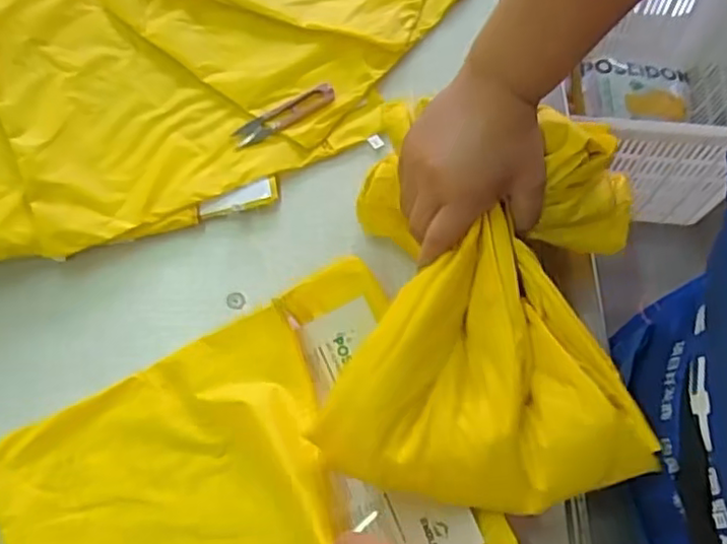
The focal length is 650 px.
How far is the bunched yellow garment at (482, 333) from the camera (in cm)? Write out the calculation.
Endpoints: (542, 108), (539, 511)
True size ≈ 27.3 cm
Size in the image = √((542 − 539)² + (511 − 108)²) = 403 px
Distance from the camera = focal length × true size ÷ size in the image = 650 × 27.3 ÷ 403 = 44.0 cm
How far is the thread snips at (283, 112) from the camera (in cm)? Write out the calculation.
Endpoints: (236, 140), (334, 90)
True size ≈ 10.0 cm
Size in the image = √((334 − 236)² + (140 − 90)²) = 110 px
Distance from the camera = focal length × true size ÷ size in the image = 650 × 10.0 ÷ 110 = 59.1 cm
